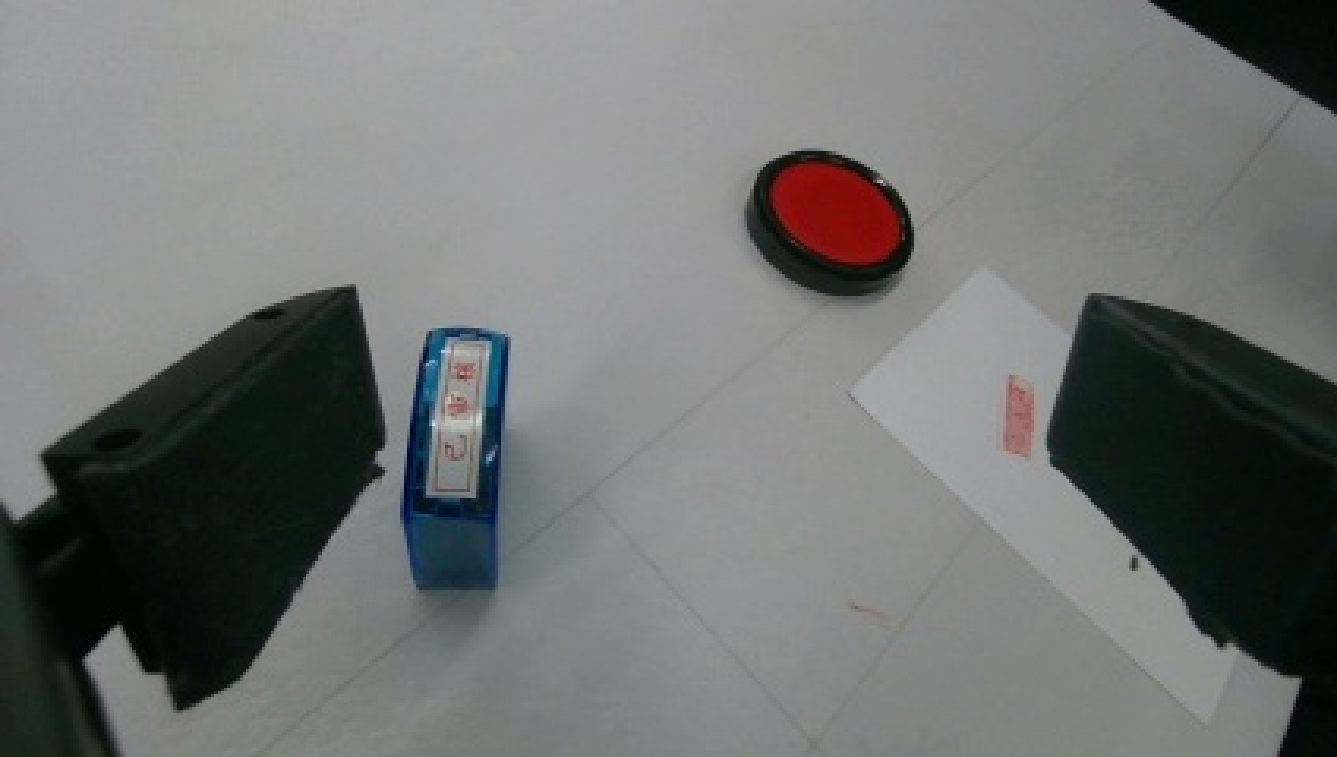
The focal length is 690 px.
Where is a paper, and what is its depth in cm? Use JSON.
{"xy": [960, 389], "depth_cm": 25.7}
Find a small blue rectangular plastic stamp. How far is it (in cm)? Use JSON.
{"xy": [452, 468], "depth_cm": 14.0}
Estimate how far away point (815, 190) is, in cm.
27.9
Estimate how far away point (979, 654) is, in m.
0.20
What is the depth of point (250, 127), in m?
0.24
